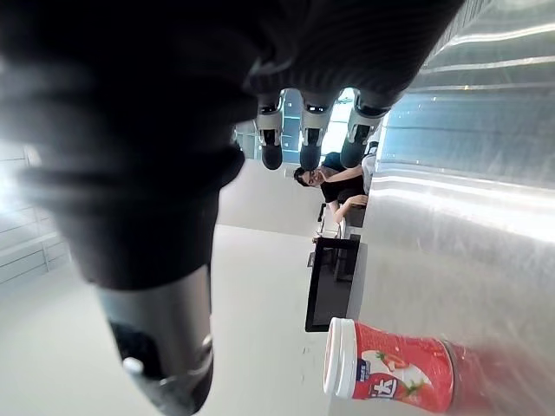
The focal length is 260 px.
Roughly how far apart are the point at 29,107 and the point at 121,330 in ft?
0.174

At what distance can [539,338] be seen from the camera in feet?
0.590

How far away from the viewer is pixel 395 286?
0.475m

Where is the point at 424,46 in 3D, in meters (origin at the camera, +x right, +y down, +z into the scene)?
(0.044, -0.049, 0.074)

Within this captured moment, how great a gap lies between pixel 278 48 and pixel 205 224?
0.045 m

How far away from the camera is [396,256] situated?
1.607ft

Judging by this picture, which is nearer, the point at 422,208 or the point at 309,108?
the point at 309,108

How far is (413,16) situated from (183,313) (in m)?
0.095

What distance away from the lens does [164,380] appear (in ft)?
0.235

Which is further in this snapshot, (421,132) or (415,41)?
(421,132)

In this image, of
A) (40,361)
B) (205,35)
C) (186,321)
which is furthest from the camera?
(40,361)

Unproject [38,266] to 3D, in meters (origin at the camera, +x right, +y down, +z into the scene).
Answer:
(-1.999, 0.415, 2.247)

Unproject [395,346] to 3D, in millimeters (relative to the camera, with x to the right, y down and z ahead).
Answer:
(115, 118, 242)

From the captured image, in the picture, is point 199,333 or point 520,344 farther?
point 520,344

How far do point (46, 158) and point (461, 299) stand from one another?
0.340m

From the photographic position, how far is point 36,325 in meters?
1.725

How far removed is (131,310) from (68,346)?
209.8cm

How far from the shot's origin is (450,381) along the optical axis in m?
0.231

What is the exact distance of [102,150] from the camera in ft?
0.153

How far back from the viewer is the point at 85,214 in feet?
0.171

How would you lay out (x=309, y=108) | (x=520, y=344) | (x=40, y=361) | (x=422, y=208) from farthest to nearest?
(x=40, y=361) → (x=422, y=208) → (x=520, y=344) → (x=309, y=108)

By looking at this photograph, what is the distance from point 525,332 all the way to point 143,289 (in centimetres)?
26.4

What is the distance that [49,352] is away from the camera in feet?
5.062
